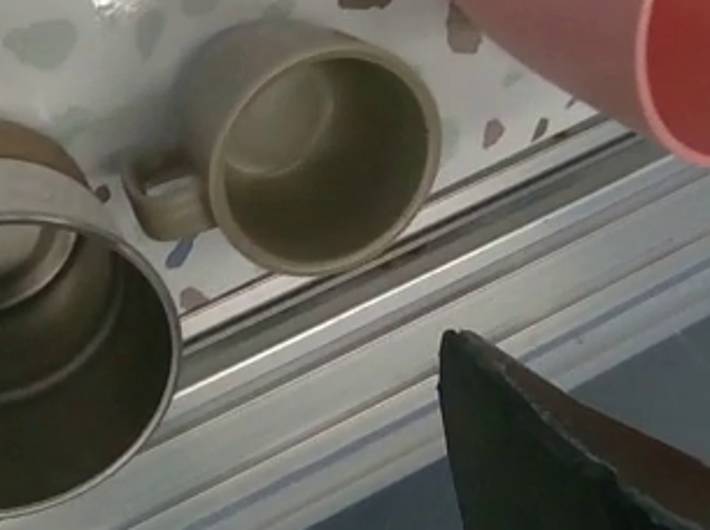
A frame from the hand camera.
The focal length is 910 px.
State how much farther from the camera the surface at (517, 289) is than the small steel mug at (315, 147).
approx. 8.2 cm
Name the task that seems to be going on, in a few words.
Picking up or arranging cups
Say how much deeper the surface at (417, 377) sits than the surface at (143, 84).
approx. 10.1 cm
Report the depth value at the surface at (185, 321).
approx. 30.6 cm
Quick one: depth of the rail at (480, 303)?
approx. 35.9 cm
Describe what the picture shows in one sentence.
A beige mug with a handle sits between a metal-rimmed cup and a pinkish-red container on a speckled surface beside metal tracks, with a dark gripper tip at the lower right.
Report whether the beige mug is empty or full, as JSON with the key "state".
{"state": "empty"}
